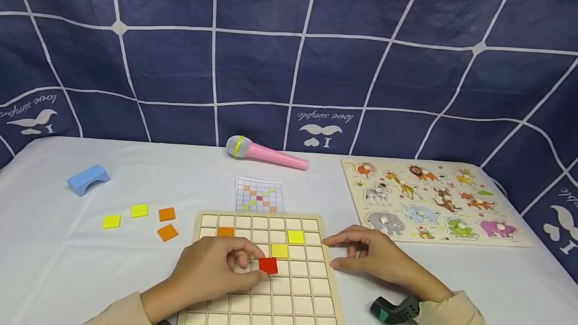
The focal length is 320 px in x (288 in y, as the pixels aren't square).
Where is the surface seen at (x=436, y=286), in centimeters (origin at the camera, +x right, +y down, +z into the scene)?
(19.0, 17.9, 44.4)

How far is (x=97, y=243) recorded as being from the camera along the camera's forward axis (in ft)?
1.537

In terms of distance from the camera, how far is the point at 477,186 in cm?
70.9

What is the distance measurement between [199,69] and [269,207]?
12.27 inches

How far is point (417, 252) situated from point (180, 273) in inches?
15.16

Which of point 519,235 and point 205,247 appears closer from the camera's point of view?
point 205,247

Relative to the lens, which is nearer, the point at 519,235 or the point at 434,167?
the point at 519,235

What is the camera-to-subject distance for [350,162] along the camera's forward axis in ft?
2.344

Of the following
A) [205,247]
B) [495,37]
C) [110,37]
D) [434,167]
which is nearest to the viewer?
[205,247]

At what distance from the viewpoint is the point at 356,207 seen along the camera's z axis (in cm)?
61.2

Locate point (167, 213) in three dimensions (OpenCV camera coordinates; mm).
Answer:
(-209, 98, 530)

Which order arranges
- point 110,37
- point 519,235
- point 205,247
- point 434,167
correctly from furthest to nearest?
point 434,167, point 519,235, point 110,37, point 205,247

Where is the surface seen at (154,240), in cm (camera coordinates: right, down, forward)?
(-21.5, 13.9, 49.0)

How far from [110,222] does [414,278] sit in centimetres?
47.1

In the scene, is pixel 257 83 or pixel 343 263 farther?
pixel 257 83

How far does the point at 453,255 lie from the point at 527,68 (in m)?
0.387

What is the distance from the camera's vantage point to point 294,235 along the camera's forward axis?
1.780 ft

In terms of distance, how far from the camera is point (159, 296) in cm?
36.1

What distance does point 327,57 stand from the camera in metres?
0.575

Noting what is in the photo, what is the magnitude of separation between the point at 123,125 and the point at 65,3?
27.7cm

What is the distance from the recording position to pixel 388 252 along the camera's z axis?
1.583 ft

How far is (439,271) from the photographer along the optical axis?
1.761ft

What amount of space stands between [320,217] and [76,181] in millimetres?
442
